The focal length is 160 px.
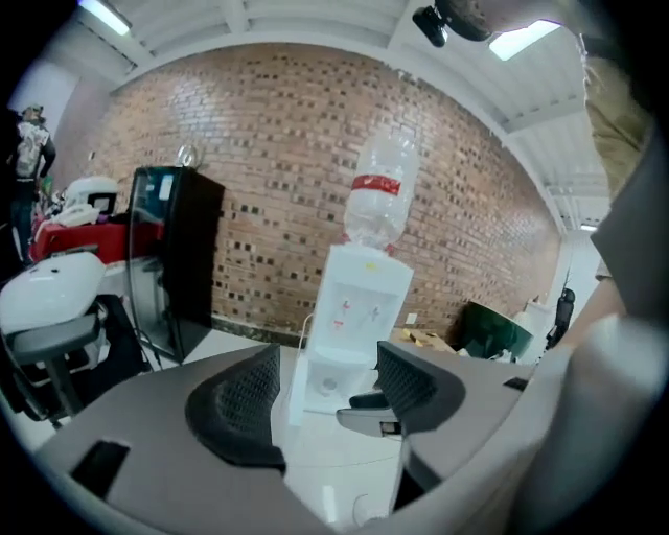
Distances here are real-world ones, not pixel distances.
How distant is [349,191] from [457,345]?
185.9 centimetres

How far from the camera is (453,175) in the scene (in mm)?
1005

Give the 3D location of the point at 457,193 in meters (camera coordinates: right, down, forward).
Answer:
(1.029, -0.603, 1.046)

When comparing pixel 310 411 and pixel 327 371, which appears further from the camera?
pixel 310 411

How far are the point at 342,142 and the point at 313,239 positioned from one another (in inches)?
26.66

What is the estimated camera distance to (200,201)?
0.649 metres

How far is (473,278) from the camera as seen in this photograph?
1.261 meters

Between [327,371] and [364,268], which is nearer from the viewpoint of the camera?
[364,268]

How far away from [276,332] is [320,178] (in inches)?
44.88

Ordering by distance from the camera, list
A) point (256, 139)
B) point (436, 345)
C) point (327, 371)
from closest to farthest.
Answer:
1. point (327, 371)
2. point (256, 139)
3. point (436, 345)

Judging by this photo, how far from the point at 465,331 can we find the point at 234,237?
2.116m

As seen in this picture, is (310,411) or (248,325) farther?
(248,325)

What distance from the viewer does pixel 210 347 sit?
85.8cm

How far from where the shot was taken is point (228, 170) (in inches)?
32.53

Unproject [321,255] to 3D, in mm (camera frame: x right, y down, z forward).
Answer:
(-79, -71, 1034)

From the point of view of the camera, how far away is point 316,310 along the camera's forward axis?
548mm

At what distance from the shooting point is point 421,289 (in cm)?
120.1

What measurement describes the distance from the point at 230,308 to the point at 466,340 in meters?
2.101

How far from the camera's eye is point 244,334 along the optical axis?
3.540 ft

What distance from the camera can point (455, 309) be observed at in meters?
1.312

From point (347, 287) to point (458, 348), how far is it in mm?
1716

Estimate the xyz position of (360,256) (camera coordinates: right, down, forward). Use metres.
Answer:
(0.086, -0.031, 0.505)

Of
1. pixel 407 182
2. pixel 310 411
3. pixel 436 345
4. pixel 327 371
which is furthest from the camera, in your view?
pixel 436 345
